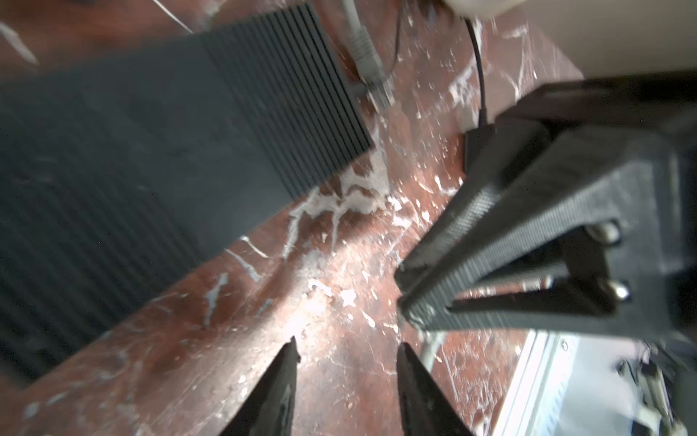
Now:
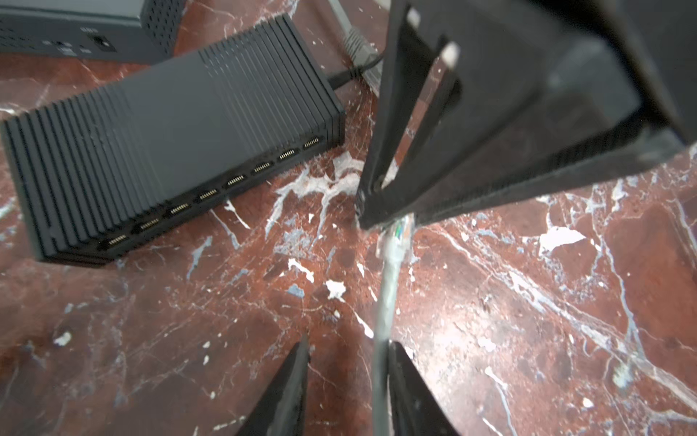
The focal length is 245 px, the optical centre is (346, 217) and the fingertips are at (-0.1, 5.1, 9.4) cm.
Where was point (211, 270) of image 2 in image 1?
[233, 309]
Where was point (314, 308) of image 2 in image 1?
[333, 317]
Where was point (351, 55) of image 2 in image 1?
[355, 58]
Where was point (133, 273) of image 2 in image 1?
[128, 337]
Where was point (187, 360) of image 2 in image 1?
[224, 400]
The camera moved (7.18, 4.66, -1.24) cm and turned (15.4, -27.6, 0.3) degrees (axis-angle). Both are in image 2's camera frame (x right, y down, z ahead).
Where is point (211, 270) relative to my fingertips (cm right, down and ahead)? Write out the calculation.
Same point in image 1: (233, 309)
Lens distortion: small
With the camera's turn undone = (233, 309) rotated by (-15.4, 27.6, -0.3) degrees = (353, 381)
Disparity in x = 353 - 211 = 142 px
Pixels from centre = 353 - 346 = 7 px
Depth = (focal length × move right - pixels from centre × move ahead) / disparity = (245 × 7.18 - 7 × (-1.24)) / 142 = (1759.1 - (-8.68)) / 142 = 1767.78 / 142 = 12.4 cm
Right of the camera = (x - centre x) × depth / focal length = (211 - 346) × 12.4 / 245 = -6.8 cm
Down from the camera = (y - centre y) × depth / focal length = (270 - 217) × 12.4 / 245 = 2.7 cm
From the fingertips = (right, down, depth) - fingertips = (-6.8, 2.7, 12.4) - (-0.1, 5.1, 9.4) = (-6.7, -2.4, 3.0) cm
Is that point where the fingertips would close? no
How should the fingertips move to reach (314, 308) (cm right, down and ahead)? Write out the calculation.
Same point in image 1: (333, 317)
Lens distortion: small
With the camera's turn undone = (333, 317) rotated by (-15.4, 27.6, -0.3) degrees = (469, 424)
Disparity in x = 469 - 314 = 155 px
Pixels from centre = 469 - 346 = 123 px
Depth = (focal length × move right - pixels from centre × move ahead) / disparity = (245 × 7.18 - 123 × (-1.24)) / 155 = (1759.1 - (-152.52)) / 155 = 1911.62 / 155 = 12.3 cm
Right of the camera ≈ -1.6 cm
Down from the camera ≈ 4.3 cm
From the fingertips = (right, down, depth) - fingertips = (-1.6, 4.3, 12.3) - (-0.1, 5.1, 9.4) = (-1.5, -0.8, 2.9) cm
Is that point where the fingertips would close? no
